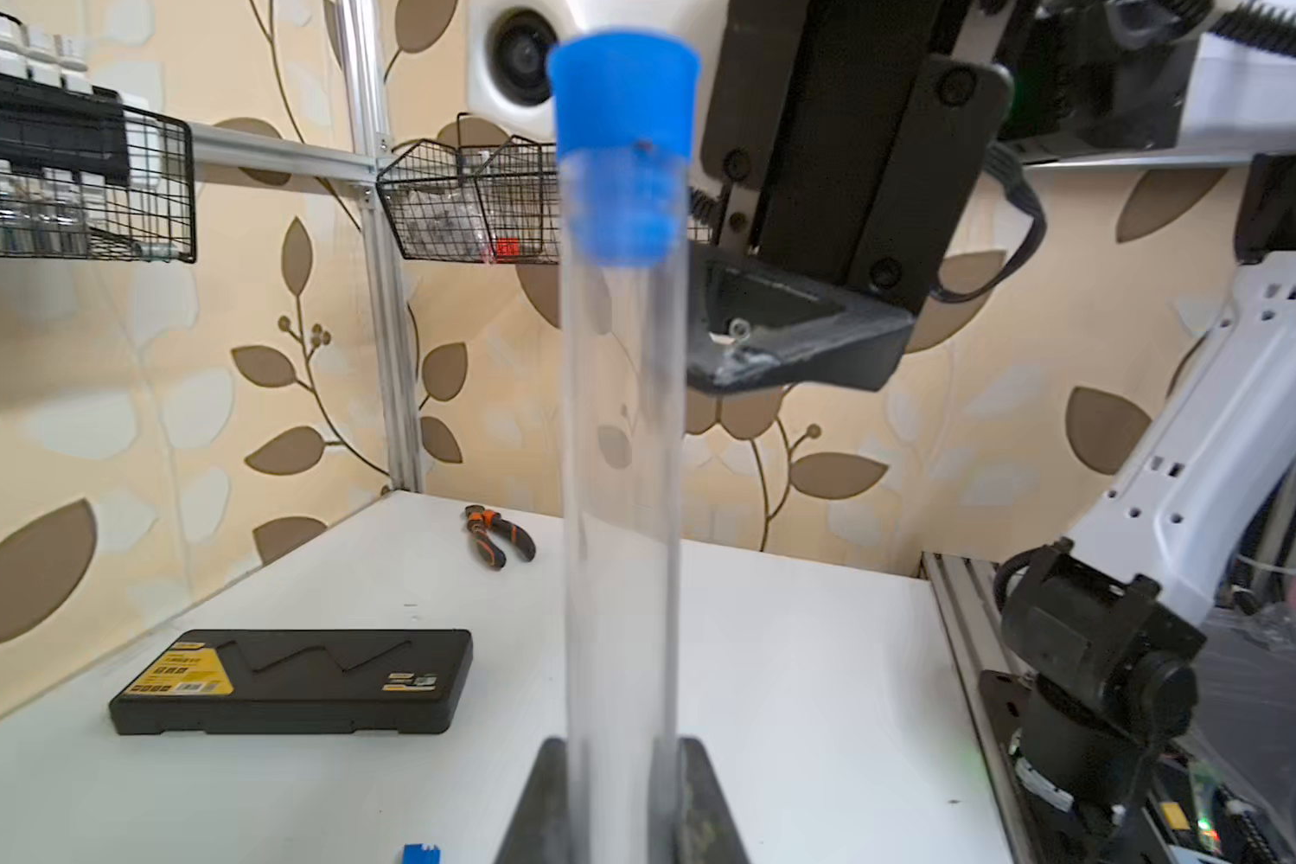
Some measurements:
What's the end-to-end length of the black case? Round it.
25 centimetres.
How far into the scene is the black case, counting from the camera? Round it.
44 centimetres.
